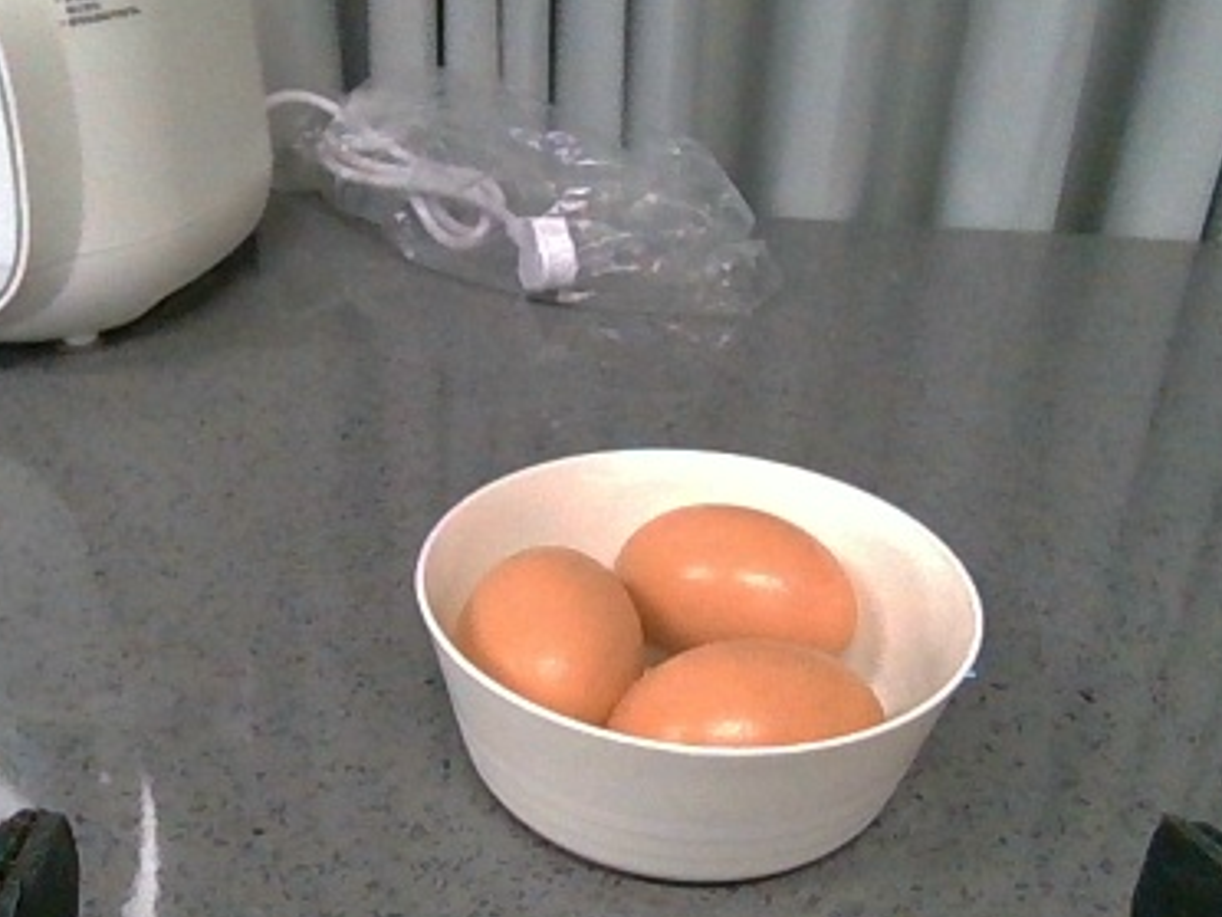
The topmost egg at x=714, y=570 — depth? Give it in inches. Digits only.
11.6

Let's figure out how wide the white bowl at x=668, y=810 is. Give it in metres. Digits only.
0.102

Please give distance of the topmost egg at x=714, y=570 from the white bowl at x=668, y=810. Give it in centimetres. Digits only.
7.2

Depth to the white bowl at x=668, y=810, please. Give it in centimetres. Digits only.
24.0

